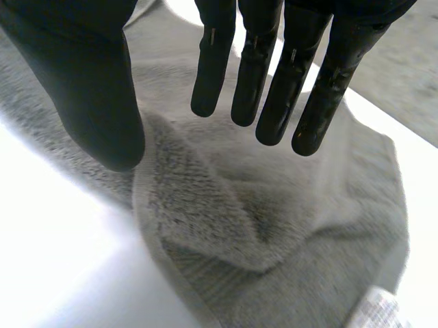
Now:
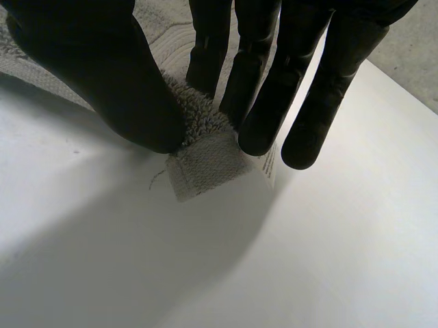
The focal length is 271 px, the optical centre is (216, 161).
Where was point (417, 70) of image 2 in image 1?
out of view
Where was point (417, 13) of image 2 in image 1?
out of view
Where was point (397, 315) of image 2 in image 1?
out of view
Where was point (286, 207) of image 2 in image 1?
out of view
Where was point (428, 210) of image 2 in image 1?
out of view
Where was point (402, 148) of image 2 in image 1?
out of view
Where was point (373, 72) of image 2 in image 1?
out of view
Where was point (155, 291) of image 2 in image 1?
out of view
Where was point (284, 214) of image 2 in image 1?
out of view
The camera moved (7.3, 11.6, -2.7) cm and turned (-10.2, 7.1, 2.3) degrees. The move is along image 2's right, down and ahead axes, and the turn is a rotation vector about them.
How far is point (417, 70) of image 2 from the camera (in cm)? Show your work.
Same point in image 1: out of view, so can't triangulate
Depth ≈ 51.4 cm
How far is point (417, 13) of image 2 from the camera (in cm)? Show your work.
Same point in image 1: out of view, so can't triangulate
Depth ≈ 48.1 cm
